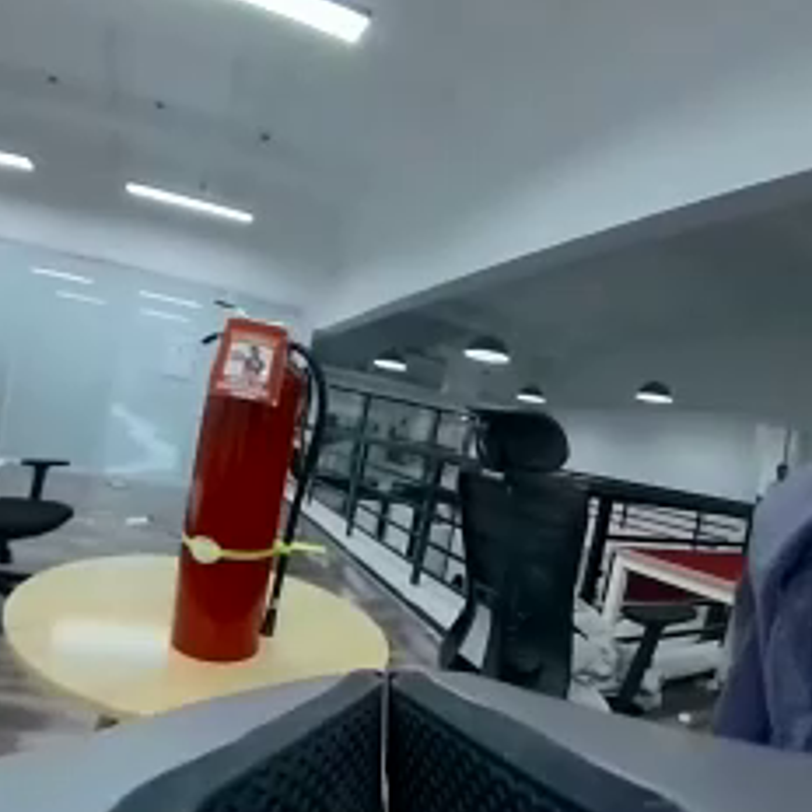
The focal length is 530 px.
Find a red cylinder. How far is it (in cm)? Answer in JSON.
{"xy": [250, 418], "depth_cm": 68.2}
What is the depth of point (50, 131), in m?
4.74
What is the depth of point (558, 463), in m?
1.20
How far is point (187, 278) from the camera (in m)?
5.83
